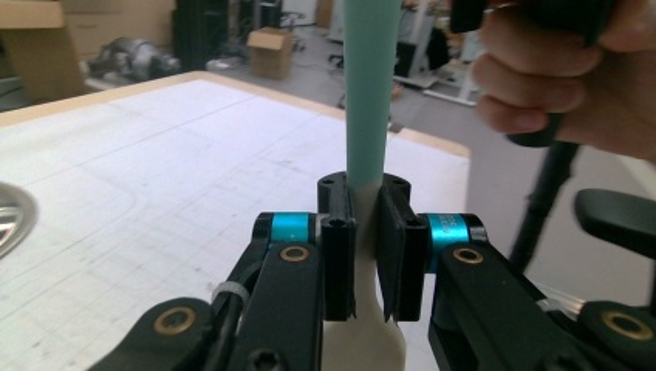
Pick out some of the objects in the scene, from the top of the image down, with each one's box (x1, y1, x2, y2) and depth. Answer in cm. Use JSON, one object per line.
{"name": "brown cardboard box", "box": [0, 0, 85, 104], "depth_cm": 170.4}
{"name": "brown cardboard box", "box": [248, 28, 292, 79], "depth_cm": 278.2}
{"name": "silver metal bowl", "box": [0, 182, 37, 258], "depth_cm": 26.7}

